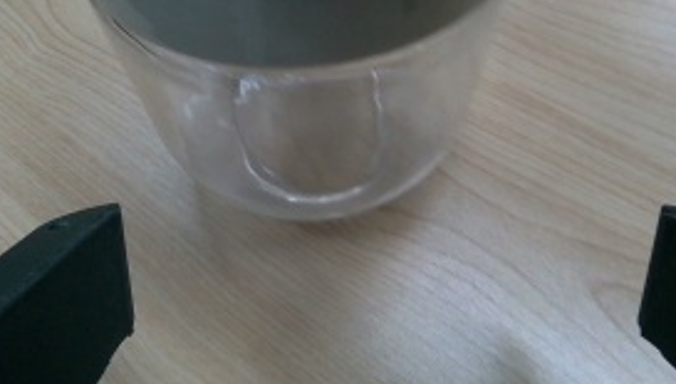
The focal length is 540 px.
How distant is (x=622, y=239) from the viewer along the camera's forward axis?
138 mm

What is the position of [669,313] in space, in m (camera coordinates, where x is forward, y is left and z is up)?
(0.084, -0.052, -0.019)

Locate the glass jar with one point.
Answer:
(300, 82)

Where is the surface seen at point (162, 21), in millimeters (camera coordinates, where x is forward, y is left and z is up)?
(74, 24, 24)

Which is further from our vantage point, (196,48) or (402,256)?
(402,256)

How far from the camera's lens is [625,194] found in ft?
0.474

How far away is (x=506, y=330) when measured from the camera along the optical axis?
12.8 centimetres

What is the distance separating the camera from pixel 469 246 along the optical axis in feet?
0.453

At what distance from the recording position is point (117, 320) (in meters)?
0.084

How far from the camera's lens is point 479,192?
0.477 ft

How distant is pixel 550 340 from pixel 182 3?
0.355 feet

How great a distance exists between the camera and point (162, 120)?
0.156 m

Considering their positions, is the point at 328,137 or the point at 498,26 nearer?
the point at 328,137

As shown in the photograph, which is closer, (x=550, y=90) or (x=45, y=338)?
(x=45, y=338)

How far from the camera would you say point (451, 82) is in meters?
0.162

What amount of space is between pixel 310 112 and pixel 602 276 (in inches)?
3.50

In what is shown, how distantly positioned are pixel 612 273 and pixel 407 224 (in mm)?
52

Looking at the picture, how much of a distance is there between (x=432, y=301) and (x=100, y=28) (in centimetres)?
13.6
